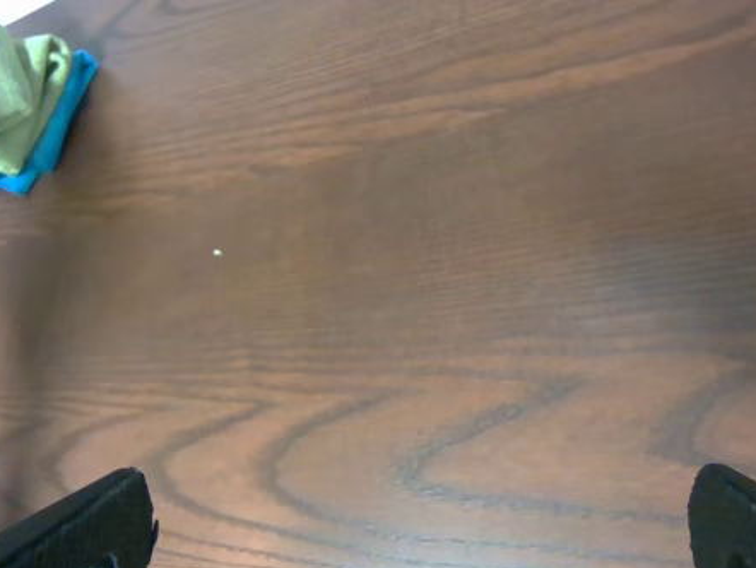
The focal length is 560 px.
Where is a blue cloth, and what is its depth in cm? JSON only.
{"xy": [43, 159], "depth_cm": 55.0}
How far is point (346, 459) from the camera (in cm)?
33.2
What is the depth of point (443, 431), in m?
0.312
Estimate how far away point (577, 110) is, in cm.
34.0
